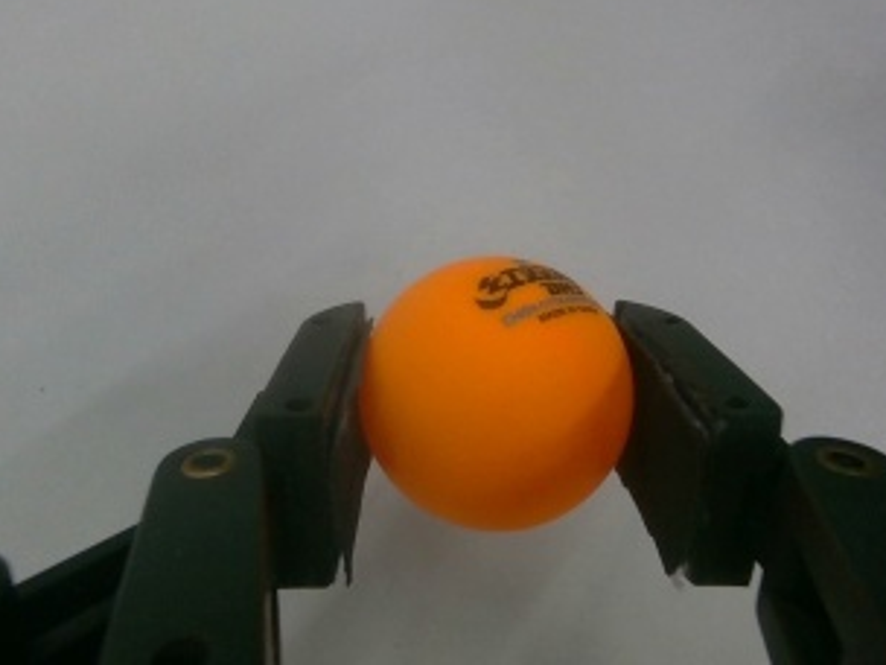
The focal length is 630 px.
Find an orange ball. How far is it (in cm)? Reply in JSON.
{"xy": [499, 380], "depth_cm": 6.7}
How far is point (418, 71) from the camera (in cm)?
20.8
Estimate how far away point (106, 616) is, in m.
0.062
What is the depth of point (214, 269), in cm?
15.8
